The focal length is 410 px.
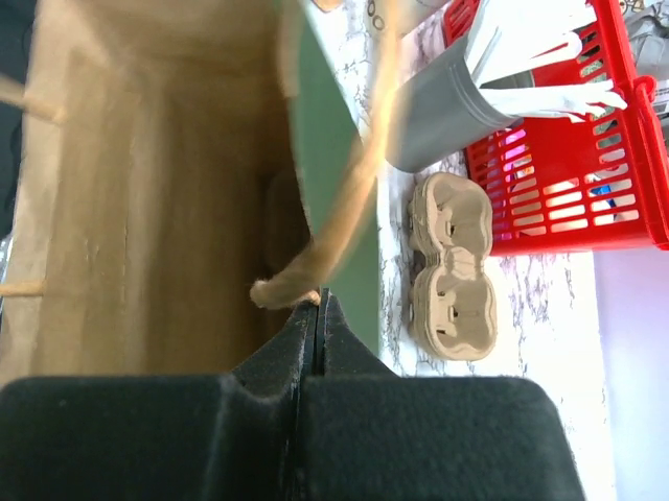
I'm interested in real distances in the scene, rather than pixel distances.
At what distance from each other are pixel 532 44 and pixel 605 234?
20.4 centimetres

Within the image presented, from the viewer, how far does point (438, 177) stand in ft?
1.54

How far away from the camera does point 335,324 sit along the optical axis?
11.4 cm

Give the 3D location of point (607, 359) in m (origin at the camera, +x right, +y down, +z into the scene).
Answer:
(0.452, 0.179, 0.678)

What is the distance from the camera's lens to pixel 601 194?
41.4 cm

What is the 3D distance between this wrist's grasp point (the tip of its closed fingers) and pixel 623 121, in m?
0.39

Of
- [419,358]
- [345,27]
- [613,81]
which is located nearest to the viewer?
[613,81]

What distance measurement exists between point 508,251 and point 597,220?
0.398 ft

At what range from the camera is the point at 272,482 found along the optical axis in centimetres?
6.0

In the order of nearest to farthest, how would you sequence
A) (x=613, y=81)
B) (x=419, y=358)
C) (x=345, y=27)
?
(x=613, y=81) → (x=419, y=358) → (x=345, y=27)

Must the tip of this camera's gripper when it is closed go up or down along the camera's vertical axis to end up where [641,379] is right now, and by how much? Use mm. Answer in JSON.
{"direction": "down", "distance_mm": 178}

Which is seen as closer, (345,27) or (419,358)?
(419,358)

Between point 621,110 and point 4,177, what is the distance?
53.5cm

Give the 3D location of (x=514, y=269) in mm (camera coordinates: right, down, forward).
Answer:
(263, 25, 606)

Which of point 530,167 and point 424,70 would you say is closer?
point 424,70

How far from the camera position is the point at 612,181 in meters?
0.40

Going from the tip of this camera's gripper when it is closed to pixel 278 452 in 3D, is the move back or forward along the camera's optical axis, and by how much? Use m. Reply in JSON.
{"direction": "back", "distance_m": 0.093}

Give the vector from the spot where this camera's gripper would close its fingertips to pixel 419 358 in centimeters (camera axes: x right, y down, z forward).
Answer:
(10.4, 10.6, 33.8)

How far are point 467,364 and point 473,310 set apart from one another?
88 millimetres

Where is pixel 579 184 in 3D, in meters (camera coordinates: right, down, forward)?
(0.259, -0.073, 0.434)

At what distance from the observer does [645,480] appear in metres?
0.60

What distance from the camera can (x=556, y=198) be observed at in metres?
0.46

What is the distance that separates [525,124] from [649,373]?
0.45m

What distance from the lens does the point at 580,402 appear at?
0.63 metres

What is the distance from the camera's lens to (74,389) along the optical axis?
34 mm

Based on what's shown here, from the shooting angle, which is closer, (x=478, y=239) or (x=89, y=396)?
(x=89, y=396)
